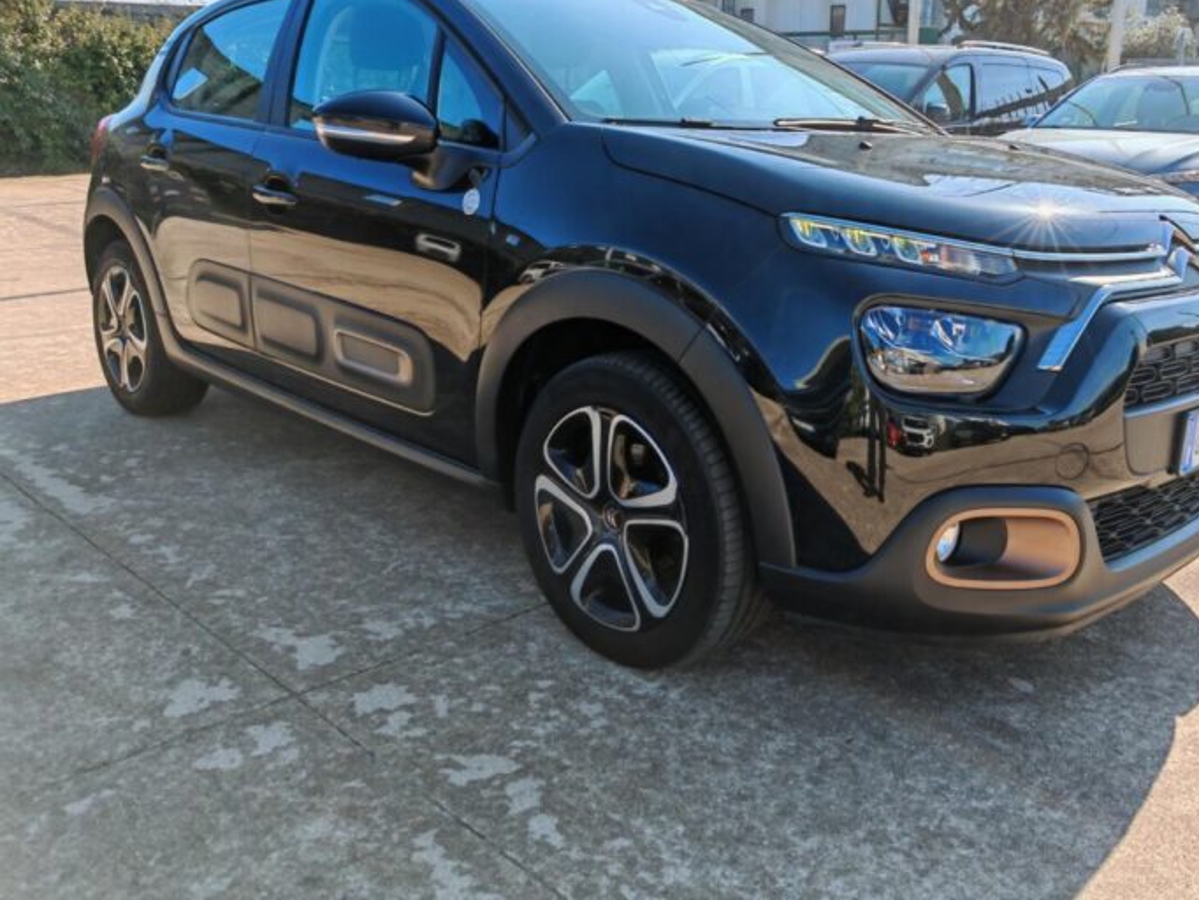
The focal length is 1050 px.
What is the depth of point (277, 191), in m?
2.64
